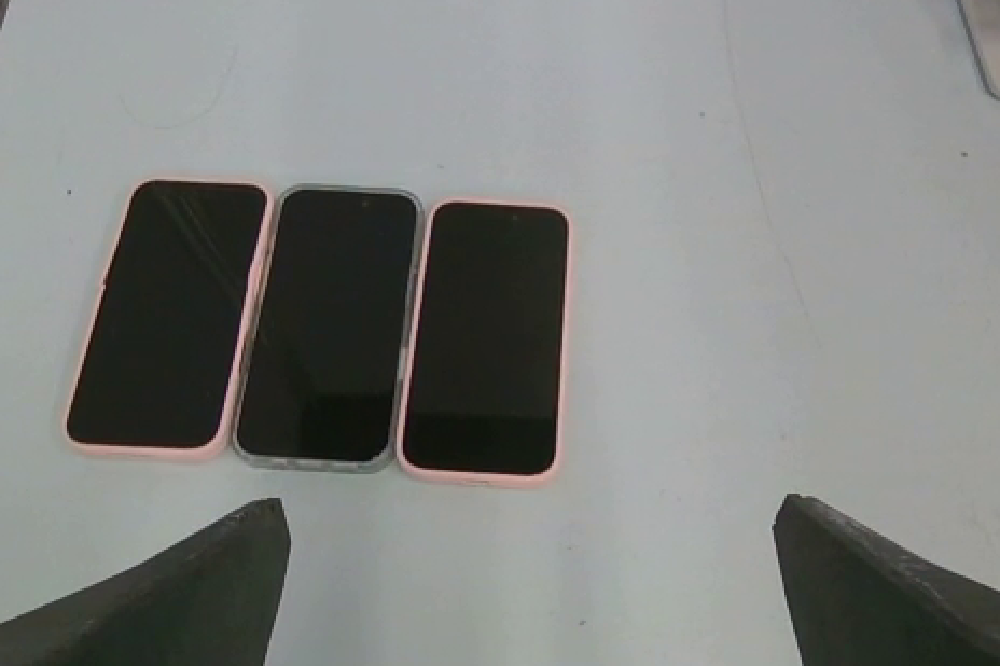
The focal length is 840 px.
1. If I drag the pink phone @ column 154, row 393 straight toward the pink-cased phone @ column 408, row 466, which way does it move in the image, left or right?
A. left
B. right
B.
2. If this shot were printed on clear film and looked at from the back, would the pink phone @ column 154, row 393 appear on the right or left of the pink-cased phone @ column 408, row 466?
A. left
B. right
B.
